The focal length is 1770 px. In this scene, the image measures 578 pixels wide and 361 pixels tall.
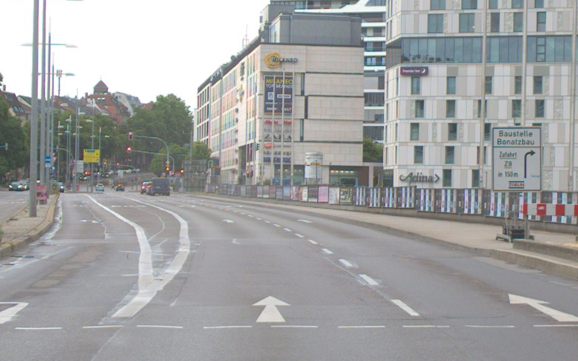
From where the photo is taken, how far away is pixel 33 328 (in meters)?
18.6

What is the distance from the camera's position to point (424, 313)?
20671 millimetres

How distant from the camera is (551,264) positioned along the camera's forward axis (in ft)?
104

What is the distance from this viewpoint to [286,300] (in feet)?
75.9

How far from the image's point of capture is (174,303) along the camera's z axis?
22.5 meters

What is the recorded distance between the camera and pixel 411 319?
19.5 meters

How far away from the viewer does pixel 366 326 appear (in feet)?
61.6

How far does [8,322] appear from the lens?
19.4 metres
